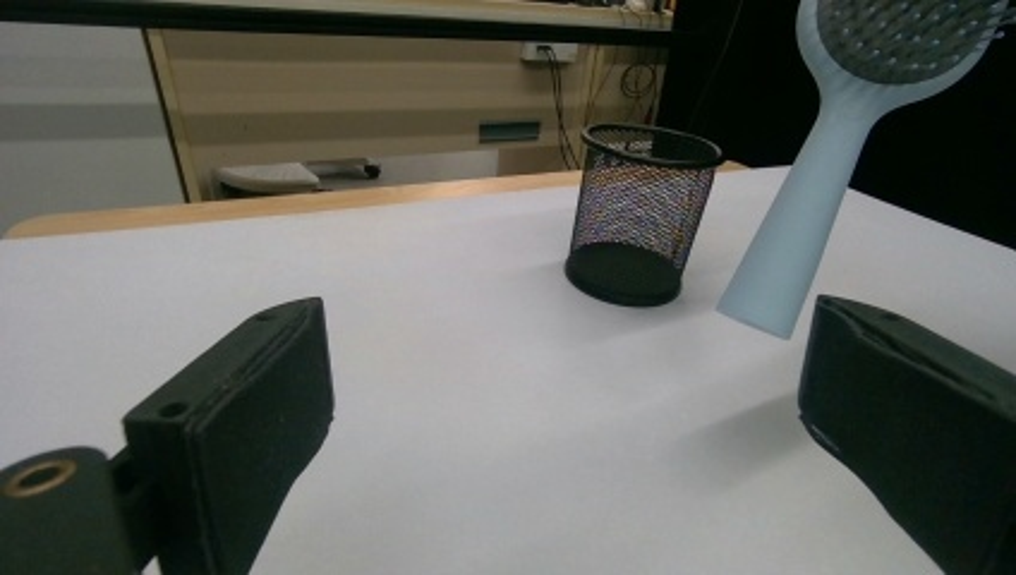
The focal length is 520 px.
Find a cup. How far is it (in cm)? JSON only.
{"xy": [650, 164], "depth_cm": 29.5}
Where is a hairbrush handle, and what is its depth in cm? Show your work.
Location: (770, 283)
Edges: (753, 324), (843, 101)
Span in pixels = √((843 − 753)² + (324 − 101)²) = 240 px
Actual span ≈ 9.9 cm
Depth = focal length × actual span ÷ span in pixels = 520 × 9.9 ÷ 240 = 21.4 cm
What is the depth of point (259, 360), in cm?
7.2
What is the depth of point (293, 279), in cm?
33.6
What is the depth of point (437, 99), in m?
1.479
